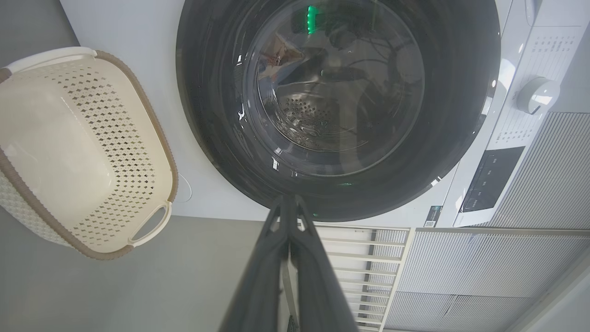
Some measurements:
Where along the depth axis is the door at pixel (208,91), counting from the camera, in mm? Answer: Around 330 millimetres.
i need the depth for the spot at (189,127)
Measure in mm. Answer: Around 411 millimetres.
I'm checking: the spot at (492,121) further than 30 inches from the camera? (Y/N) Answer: N.
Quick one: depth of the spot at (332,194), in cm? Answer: Around 41.7 centimetres.
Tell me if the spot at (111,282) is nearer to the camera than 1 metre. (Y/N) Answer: Y.
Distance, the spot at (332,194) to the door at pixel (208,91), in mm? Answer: Around 269 millimetres.
